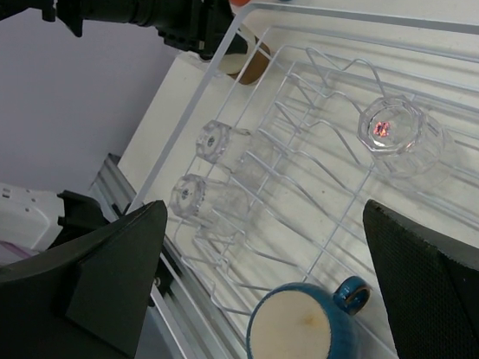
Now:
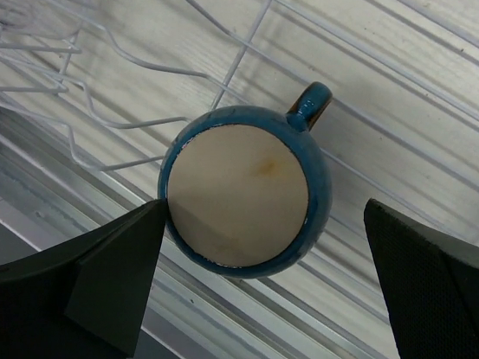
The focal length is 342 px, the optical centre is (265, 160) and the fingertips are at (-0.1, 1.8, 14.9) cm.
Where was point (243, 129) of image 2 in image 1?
[300, 294]
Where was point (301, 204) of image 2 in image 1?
[326, 349]
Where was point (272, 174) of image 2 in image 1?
[311, 325]
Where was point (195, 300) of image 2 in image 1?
out of view
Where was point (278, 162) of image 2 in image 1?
[315, 317]
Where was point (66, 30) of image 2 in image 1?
[230, 232]
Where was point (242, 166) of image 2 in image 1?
[295, 316]
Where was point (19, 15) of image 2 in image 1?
[210, 223]
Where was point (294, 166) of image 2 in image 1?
[324, 322]
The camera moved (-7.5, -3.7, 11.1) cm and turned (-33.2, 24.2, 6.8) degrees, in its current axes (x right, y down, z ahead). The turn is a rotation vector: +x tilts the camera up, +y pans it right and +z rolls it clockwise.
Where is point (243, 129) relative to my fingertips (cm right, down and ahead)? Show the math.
Match in image 1: (300, 294)
Lens distortion: small
With the camera's turn undone = (300, 294) rotated by (33.2, -24.2, -6.8) degrees = (153, 91)
Disparity in x = 153 − 243 = -90 px
Pixels from centre = 153 − 265 = -112 px
Depth = (focal length × move right − pixels from centre × move ahead) ÷ disparity = (342 × (-7.5) − (-112) × 11.1) ÷ (-90) = (-2565 − (-1243.2)) ÷ (-90) = -1321.8 ÷ (-90) = 14.7 cm
Right of the camera = (x − centre x) × depth ÷ focal length = (243 − 265) × 14.7 ÷ 342 = -0.9 cm
Down from the camera = (y − centre y) × depth ÷ focal length = (129 − 160) × 14.7 ÷ 342 = -1.3 cm
From the fingertips = (right, down, depth) − fingertips = (-0.9, -1.3, 14.7) − (-0.1, 1.8, 14.9) = (-0.8, -3.1, -0.2) cm
Is that point where the fingertips would close? no
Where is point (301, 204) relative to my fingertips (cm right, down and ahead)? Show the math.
Match in image 1: (326, 349)
Lens distortion: small
With the camera's turn undone = (326, 349) rotated by (33.2, -24.2, -6.8) degrees = (185, 134)
Disparity in x = 185 − 301 = -116 px
Pixels from centre = 185 − 265 = -80 px
Depth = (focal length × move right − pixels from centre × move ahead) ÷ disparity = (342 × (-7.5) − (-80) × 11.1) ÷ (-116) = (-2565 − (-888)) ÷ (-116) = -1677 ÷ (-116) = 14.5 cm
Right of the camera = (x − centre x) × depth ÷ focal length = (301 − 265) × 14.5 ÷ 342 = 1.5 cm
Down from the camera = (y − centre y) × depth ÷ focal length = (204 − 160) × 14.5 ÷ 342 = 1.9 cm
From the fingertips = (right, down, depth) − fingertips = (1.5, 1.9, 14.5) − (-0.1, 1.8, 14.9) = (1.6, 0.1, -0.4) cm
Is that point where the fingertips would close? yes
